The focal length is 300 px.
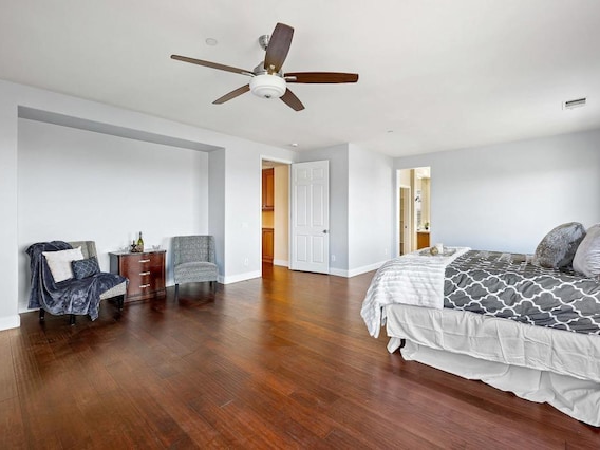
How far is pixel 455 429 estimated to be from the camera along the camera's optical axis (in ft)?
5.57

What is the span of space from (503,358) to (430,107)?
10.3 ft

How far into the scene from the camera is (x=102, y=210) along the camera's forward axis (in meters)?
4.41

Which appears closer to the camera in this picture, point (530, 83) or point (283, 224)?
point (530, 83)

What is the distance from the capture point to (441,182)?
6.72m

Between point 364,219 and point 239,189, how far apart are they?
2.76 metres

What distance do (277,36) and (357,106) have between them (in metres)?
2.16

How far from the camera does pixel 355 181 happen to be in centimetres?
614

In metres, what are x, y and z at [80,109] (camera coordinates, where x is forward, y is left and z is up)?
(3.69, 2.71, 1.43)

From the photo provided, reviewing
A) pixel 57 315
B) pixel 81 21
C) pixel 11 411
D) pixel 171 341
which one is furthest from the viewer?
pixel 57 315

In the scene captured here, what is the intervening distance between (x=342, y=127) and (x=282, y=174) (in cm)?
300

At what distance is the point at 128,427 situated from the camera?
1.72m

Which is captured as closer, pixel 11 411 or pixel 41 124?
pixel 11 411

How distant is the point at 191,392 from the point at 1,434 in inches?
39.3

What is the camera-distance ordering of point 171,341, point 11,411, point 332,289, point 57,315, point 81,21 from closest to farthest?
point 11,411 → point 81,21 → point 171,341 → point 57,315 → point 332,289

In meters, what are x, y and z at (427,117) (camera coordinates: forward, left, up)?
(4.37, -1.87, 1.57)

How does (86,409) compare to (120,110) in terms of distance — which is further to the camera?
(120,110)

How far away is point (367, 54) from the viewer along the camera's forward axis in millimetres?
2667

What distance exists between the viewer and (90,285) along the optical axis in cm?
337

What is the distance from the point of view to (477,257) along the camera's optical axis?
3177 mm

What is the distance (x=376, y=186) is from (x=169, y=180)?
4.36 meters

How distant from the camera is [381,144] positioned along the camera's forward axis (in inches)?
237

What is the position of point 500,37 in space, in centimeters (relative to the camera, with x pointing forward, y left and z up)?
(240, -161, 151)
